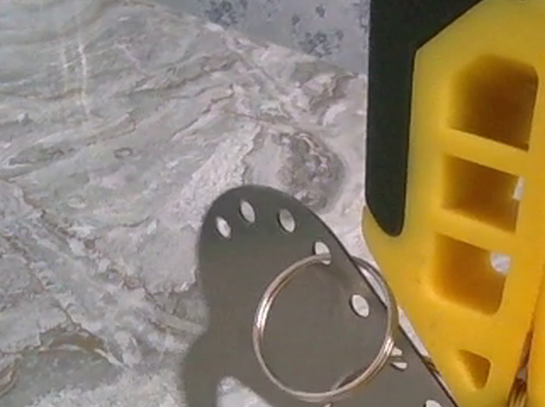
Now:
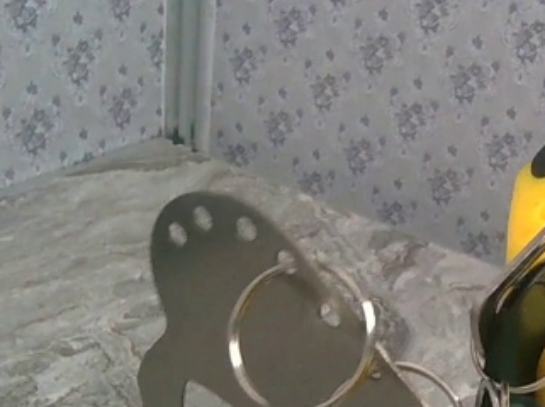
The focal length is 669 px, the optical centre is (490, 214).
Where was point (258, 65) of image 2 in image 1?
out of view
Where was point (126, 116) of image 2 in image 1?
out of view
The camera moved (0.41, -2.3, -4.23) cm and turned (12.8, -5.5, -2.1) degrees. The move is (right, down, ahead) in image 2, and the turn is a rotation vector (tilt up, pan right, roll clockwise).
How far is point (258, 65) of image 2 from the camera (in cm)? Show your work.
Same point in image 1: out of view, so can't triangulate
Depth by eye ≈ 82.9 cm
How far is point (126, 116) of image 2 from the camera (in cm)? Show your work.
Same point in image 1: out of view, so can't triangulate
Depth by eye ≈ 79.6 cm
